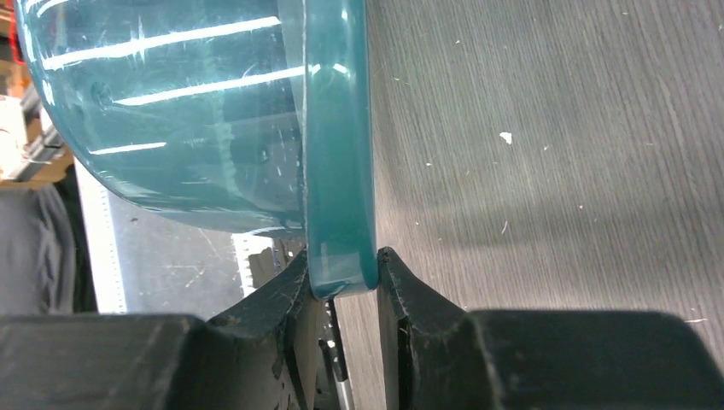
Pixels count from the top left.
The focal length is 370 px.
Prompt: What's the distance from my viewpoint to the spot at (315, 235)? Use inches. No need to be exact.
Response: 4

Prompt: Determine whether the spot at (619, 120) is located at a distance greater than 4 inches from the camera.
Response: Yes.

Prompt: whats closer to the camera the spot at (237, 264) or the spot at (259, 319)
Response: spot at (259, 319)

Prompt: Tell me whether the spot at (344, 192) is closer to the camera than the spot at (474, 284).
Response: Yes.

Prompt: Let me know whether the spot at (677, 260) is farther from the camera than 5.7 inches.
Response: Yes.

